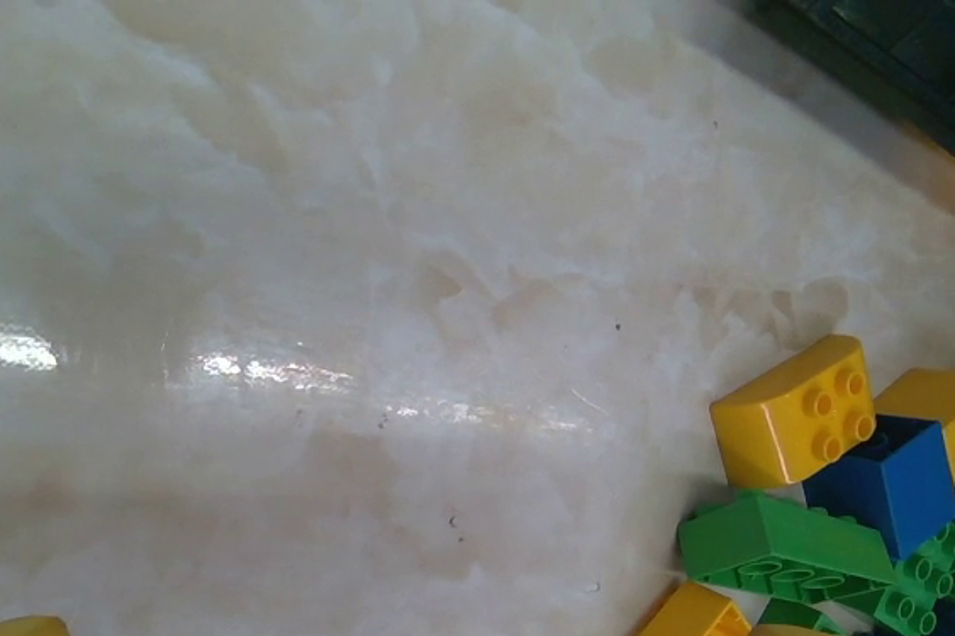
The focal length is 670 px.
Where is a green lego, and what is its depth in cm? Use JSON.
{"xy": [760, 543], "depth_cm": 19.8}
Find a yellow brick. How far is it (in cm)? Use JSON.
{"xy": [794, 419], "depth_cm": 21.3}
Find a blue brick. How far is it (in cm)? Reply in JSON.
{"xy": [893, 484], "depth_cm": 21.9}
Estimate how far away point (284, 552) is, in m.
0.175
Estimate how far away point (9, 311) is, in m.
0.146
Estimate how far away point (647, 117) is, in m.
0.203
